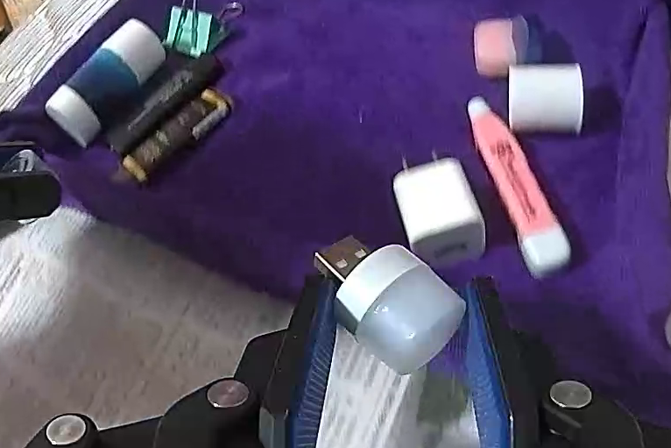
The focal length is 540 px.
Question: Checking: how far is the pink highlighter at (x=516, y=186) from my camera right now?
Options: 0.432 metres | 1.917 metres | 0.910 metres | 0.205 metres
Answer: 0.205 metres

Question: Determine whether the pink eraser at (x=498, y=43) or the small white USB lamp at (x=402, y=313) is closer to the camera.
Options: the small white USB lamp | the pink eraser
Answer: the small white USB lamp

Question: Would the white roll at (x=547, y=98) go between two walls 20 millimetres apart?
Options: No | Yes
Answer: No

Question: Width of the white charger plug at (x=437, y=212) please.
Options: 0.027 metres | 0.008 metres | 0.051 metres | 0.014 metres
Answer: 0.027 metres

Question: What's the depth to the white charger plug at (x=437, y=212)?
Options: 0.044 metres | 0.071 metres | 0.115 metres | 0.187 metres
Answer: 0.187 metres

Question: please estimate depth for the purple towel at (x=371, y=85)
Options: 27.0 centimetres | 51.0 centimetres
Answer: 27.0 centimetres

